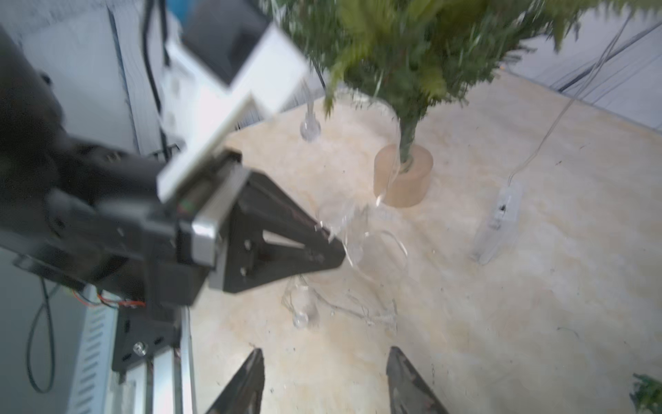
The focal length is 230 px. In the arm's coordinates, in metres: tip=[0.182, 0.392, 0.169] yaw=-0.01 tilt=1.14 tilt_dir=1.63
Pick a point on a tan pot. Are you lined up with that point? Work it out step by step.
Tan pot: at (408, 190)
Spot straight below the gripper: (350, 390)
Gap right in the image ≈ 0.089 m
Gap up in the image ≈ 0.205 m
Image right, in the arm's axes = (cos(yaw), sin(yaw)) = (cos(-0.01), sin(-0.01)) = (1.000, -0.010)
Image up, in the arm's axes = (-sin(yaw), cos(yaw)) = (0.010, 1.000)
Move = gap right × image right + gap up × image up = 0.089 × (1.000, -0.010) + 0.205 × (0.010, 1.000) = (0.091, 0.204) m
Goal = tip + move = (0.182, 0.392) + (0.091, 0.204) = (0.273, 0.596) m
Length of the move = √(0.091² + 0.204²) = 0.223 m
Lined up (within 0.02 m)? 0.223 ≥ 0.02, so no
